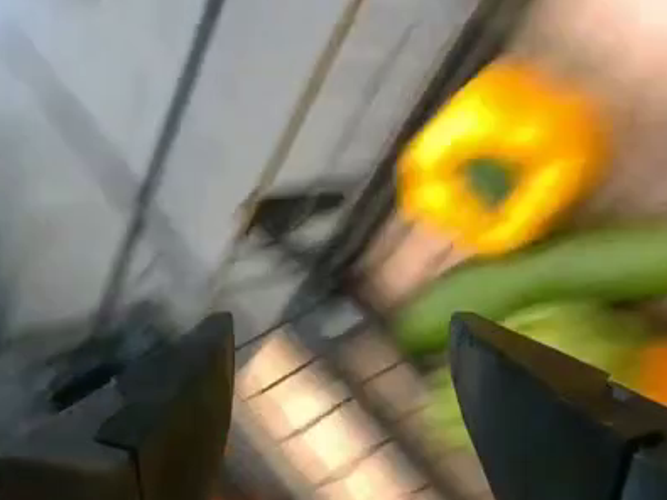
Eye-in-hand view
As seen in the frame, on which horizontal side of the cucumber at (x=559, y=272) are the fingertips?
Left.
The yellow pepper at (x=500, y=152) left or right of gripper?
Right.
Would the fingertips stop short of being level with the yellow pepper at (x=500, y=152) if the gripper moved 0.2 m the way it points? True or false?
False.
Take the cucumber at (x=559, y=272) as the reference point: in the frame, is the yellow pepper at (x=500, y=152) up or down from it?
Up.
